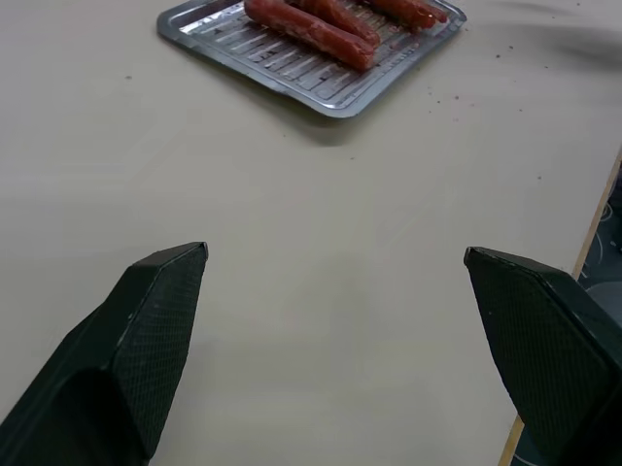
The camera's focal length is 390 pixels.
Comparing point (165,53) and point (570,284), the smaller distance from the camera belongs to point (570,284).
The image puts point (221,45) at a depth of 275 millimeters.
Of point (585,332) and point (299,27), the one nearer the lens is point (585,332).
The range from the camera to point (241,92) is 253 millimeters.
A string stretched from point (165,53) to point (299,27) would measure 98 millimeters.
